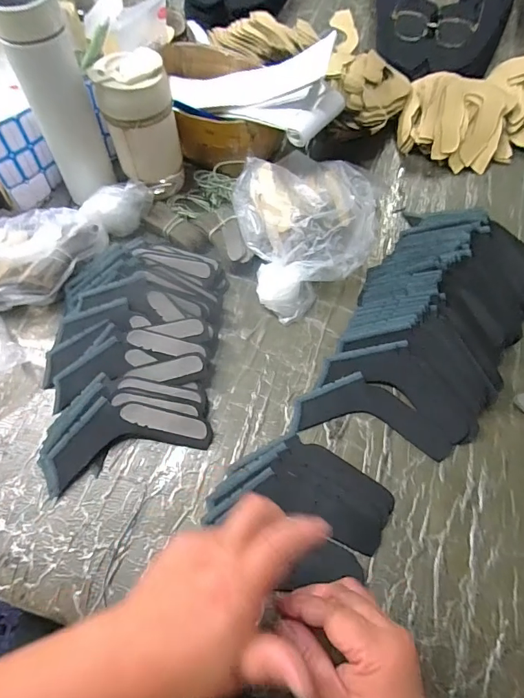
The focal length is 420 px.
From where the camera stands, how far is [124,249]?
1.625ft

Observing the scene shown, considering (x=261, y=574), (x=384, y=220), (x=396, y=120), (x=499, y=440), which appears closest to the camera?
(x=261, y=574)

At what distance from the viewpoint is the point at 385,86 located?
604 millimetres

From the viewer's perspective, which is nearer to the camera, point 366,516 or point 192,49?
point 366,516

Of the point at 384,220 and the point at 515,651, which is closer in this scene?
the point at 515,651

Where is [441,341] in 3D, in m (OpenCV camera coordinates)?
(0.183, -0.008, 0.432)

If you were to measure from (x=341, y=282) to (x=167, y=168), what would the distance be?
0.27 metres

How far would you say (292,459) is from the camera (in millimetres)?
401

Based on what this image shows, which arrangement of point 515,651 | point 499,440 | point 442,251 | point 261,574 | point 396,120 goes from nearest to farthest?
1. point 261,574
2. point 515,651
3. point 499,440
4. point 442,251
5. point 396,120

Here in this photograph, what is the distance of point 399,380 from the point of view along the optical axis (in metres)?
0.44

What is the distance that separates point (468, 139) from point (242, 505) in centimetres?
57.6

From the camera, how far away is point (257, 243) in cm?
49.4

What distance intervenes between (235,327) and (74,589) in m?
0.29

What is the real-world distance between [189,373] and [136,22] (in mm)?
473

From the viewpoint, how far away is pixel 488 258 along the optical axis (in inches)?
18.53

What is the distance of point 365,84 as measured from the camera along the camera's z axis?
1.894 ft

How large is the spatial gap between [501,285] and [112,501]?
0.46m

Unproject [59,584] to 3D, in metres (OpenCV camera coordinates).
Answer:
(-0.170, 0.198, 0.355)

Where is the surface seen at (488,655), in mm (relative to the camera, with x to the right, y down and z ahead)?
(176, 239, 329)

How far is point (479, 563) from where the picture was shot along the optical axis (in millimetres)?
362

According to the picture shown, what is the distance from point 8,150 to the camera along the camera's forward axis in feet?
1.62

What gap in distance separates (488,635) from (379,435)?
0.18m

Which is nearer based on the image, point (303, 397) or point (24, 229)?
point (303, 397)
